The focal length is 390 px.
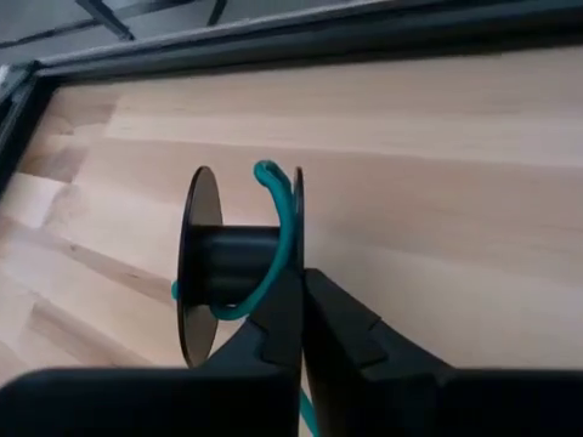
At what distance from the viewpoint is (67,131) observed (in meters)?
0.346

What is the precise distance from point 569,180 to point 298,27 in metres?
0.155

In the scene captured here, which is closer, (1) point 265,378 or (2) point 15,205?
(1) point 265,378

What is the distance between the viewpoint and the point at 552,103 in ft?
0.518

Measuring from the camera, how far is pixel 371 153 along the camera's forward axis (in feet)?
0.620

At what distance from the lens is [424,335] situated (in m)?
0.151

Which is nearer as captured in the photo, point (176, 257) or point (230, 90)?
point (176, 257)

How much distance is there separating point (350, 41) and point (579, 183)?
12.3 centimetres

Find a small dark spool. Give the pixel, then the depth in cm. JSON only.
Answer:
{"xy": [226, 268], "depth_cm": 12.0}

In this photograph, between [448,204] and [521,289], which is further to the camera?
[448,204]

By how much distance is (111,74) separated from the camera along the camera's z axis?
1.097ft

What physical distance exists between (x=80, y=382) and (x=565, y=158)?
6.69 inches

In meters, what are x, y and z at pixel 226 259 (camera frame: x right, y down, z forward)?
(-0.020, 0.013, 0.121)

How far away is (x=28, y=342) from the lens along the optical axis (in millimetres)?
265

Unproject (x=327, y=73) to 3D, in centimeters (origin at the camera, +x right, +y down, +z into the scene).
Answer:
(2.0, -8.1, 21.9)

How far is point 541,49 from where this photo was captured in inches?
6.56

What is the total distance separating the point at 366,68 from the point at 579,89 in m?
0.093

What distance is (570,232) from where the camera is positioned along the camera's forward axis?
0.141 meters

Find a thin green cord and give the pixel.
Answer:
(286, 230)
